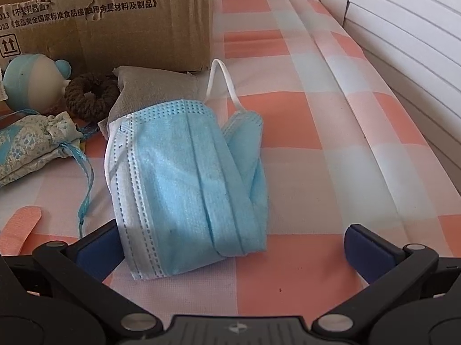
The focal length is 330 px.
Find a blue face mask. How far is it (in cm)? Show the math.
Position in the image: (189, 173)
Opposite edges: (110, 192), (259, 154)
Size in pixels = √((259 − 110)² + (192 − 154)²) = 154 px
Real size ≈ 7.0 cm
Distance from the camera = focal length × real size / size in pixels = 330 × 7.0 / 154 = 15.0 cm
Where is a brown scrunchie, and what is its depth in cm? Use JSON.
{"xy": [92, 94], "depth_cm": 21.5}
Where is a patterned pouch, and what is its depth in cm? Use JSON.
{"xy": [24, 150], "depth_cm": 16.5}
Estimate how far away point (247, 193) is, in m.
0.142
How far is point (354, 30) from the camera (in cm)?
39.8
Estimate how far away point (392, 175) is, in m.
0.178
